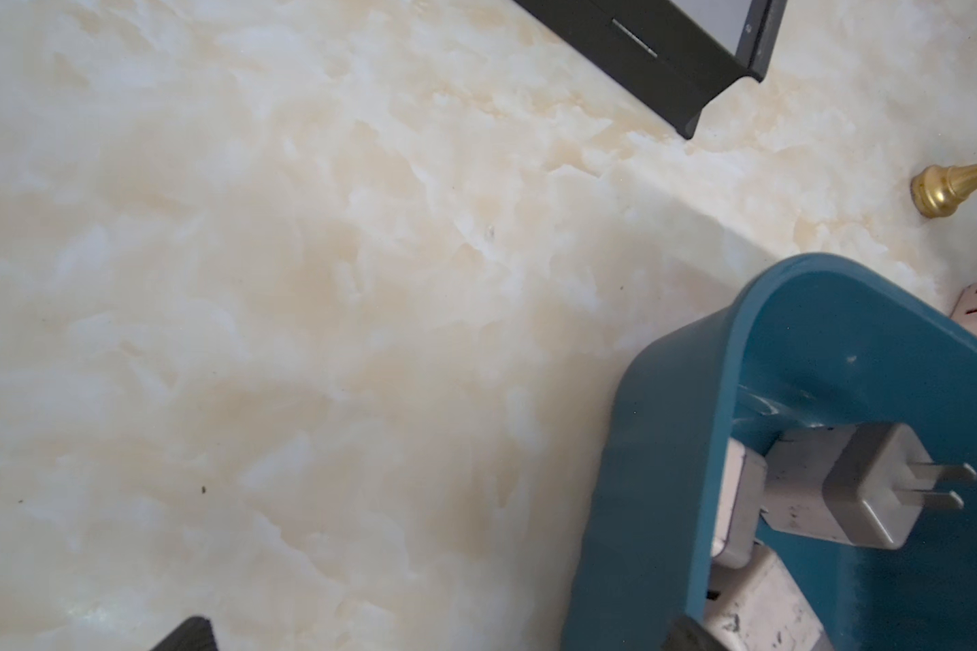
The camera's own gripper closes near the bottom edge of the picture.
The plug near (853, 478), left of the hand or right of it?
right
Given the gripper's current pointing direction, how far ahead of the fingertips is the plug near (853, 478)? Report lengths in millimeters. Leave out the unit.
55
